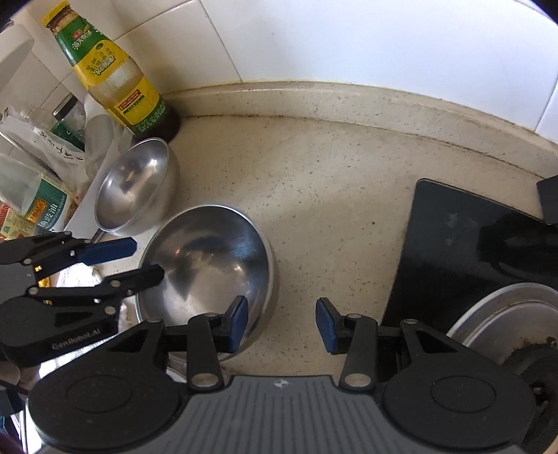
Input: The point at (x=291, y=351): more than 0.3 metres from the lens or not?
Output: no
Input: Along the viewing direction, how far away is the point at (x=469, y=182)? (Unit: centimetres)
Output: 18.6 centimetres
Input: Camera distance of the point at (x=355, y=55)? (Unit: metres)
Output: 0.178 metres
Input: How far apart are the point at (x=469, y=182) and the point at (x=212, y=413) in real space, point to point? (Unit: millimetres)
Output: 251 millimetres
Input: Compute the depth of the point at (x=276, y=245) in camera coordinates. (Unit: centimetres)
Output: 21.7 centimetres
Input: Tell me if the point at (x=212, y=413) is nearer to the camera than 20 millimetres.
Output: no
